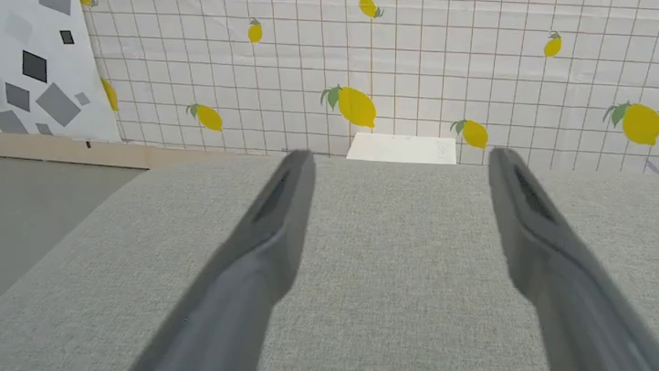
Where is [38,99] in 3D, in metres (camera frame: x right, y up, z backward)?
(-0.681, 0.206, -1.100)

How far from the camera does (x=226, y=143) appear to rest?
3.465 feet

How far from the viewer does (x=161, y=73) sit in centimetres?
99.2

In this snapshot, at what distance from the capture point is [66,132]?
1141 mm

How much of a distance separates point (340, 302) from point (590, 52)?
74.9 cm

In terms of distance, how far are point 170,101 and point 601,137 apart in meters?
0.93

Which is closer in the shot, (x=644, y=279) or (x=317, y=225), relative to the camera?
(x=644, y=279)

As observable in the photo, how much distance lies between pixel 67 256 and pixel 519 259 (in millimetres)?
378

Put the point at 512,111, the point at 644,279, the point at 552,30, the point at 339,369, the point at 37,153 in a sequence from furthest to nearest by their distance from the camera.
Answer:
the point at 37,153 → the point at 512,111 → the point at 552,30 → the point at 644,279 → the point at 339,369

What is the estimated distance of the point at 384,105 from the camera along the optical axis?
0.92 m

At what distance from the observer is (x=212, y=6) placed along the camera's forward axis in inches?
34.75

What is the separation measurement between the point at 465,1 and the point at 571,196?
531 millimetres

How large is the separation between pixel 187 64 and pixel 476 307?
2.827 ft

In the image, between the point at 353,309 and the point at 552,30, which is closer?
the point at 353,309

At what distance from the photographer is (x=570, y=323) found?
73 mm

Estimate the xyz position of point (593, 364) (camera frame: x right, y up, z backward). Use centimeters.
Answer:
(4.0, -2.7, -6.6)

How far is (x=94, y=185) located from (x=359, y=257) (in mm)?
979

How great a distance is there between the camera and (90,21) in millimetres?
955

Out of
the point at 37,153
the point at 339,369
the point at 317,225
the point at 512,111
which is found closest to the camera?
the point at 339,369

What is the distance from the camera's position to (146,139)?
43.29 inches

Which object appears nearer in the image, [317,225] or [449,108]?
[317,225]

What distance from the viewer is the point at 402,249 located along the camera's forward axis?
325 mm

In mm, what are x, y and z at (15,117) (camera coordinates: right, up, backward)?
(-763, 169, -1150)
